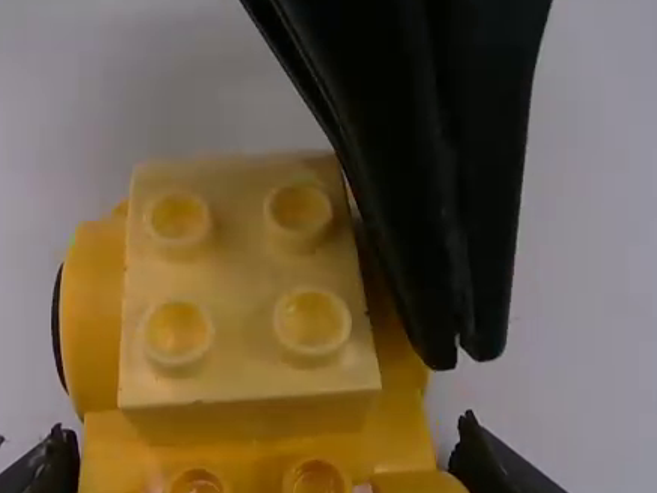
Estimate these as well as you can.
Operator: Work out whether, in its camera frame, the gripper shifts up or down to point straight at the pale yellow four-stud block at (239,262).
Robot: To face the pale yellow four-stud block at (239,262) head-on, the arm should shift in its camera frame up.
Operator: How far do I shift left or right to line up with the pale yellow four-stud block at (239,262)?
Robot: For the fingers to line up with the pale yellow four-stud block at (239,262), the hand should shift 0.3 cm left.
